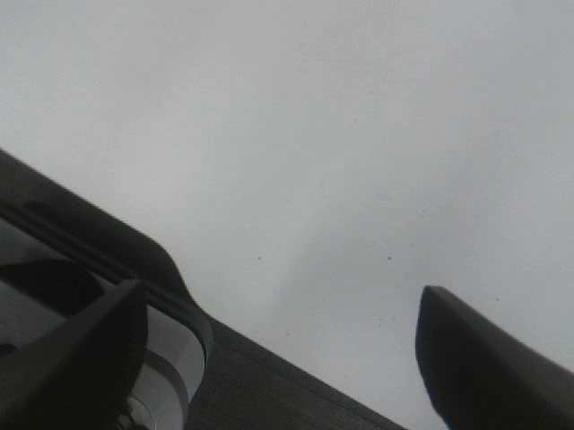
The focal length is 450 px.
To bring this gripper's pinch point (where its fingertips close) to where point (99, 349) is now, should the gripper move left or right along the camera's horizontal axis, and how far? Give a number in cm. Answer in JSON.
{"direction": "left", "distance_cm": 3.5}

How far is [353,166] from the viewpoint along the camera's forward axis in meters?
0.308

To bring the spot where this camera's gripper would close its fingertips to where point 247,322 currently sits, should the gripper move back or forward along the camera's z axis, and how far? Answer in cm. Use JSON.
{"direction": "forward", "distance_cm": 18.1}

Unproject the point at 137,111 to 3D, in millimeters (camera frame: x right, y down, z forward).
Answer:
(-101, -59, 305)

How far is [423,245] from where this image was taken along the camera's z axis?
308 mm

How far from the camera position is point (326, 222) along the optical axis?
306 millimetres

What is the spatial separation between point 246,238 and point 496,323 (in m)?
0.180

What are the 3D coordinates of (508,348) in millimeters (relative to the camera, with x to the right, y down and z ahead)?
(46, 31, 93)

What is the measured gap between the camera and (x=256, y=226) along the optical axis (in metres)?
0.304

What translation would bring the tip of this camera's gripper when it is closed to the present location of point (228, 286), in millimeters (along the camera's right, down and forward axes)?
(-40, 28, 182)

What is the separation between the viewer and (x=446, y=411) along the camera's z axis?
0.108 metres

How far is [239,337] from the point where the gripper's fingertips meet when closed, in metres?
0.198

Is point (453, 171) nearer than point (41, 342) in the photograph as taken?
No

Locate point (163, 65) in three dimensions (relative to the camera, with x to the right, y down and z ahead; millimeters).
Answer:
(-83, -90, 305)

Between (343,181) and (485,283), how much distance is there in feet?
0.393

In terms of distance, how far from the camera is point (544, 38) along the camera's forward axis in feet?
1.036

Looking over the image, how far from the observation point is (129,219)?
0.993 ft

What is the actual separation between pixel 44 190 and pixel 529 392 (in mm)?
306

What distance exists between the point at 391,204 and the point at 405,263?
0.136ft

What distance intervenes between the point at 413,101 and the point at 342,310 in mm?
151

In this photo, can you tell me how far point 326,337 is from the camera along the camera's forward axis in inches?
11.93

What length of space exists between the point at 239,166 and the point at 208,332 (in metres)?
0.117

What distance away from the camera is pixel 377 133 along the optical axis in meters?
0.309

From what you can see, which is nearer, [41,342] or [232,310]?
[41,342]
